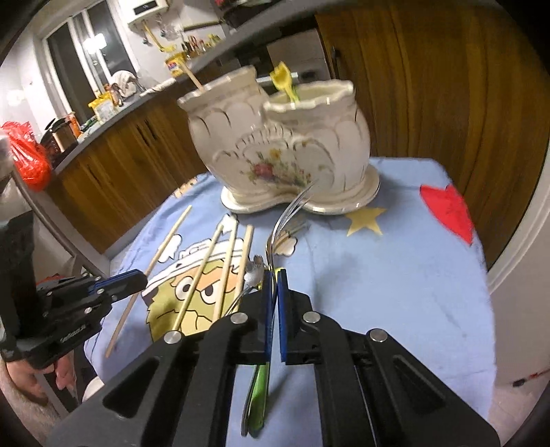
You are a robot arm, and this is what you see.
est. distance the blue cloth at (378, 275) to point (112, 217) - 152.9 centimetres.
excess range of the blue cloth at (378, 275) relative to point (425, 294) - 2.7 centimetres.
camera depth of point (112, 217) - 113.6 centimetres.
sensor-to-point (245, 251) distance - 21.5 centimetres.
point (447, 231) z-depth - 14.8 centimetres.
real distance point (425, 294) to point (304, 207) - 13.5 centimetres.
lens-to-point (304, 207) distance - 20.1 centimetres.
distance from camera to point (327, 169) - 15.8 centimetres.
